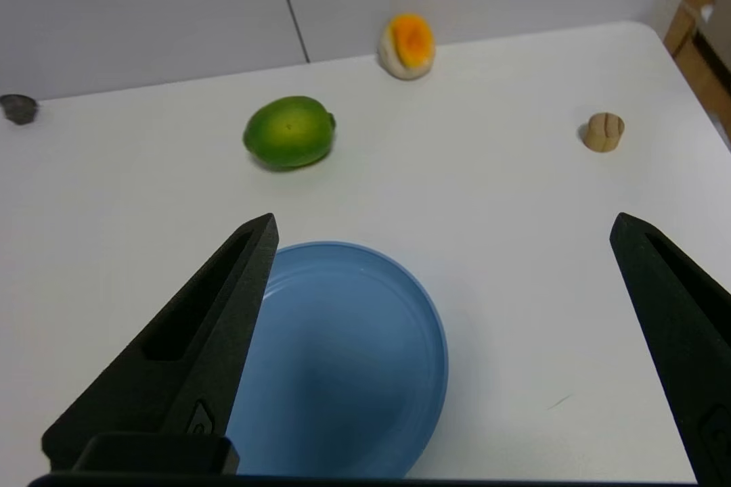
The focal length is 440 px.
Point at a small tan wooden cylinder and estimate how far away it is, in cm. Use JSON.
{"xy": [604, 130], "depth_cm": 39.6}
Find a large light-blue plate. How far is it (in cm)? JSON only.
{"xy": [339, 398], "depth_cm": 30.9}
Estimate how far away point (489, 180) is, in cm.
40.5
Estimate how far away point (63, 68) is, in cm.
50.7
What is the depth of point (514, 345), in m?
0.321
